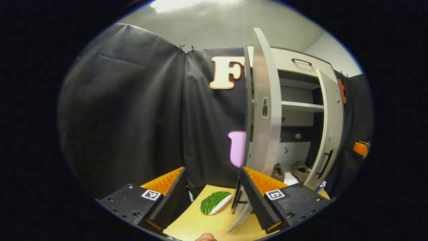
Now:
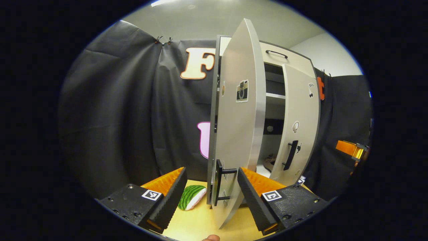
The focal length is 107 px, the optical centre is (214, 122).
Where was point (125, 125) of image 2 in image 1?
[156, 134]
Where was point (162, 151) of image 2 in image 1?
[191, 158]
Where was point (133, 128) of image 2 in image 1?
[164, 137]
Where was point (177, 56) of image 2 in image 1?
[203, 66]
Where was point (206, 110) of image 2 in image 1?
[237, 119]
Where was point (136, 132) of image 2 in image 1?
[167, 141]
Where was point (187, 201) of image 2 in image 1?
[212, 206]
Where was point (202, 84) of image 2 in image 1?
[232, 94]
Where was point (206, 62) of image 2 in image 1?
[233, 71]
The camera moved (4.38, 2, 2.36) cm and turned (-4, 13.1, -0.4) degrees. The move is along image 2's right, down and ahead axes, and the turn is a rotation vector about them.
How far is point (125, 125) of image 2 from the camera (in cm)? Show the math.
Match in image 1: (156, 134)
Lens distortion: too large to triangulate
Estimated depth ≈ 45.4 cm
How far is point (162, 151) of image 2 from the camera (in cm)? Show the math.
Match in image 1: (191, 158)
Lens distortion: too large to triangulate
Estimated depth ≈ 72.2 cm
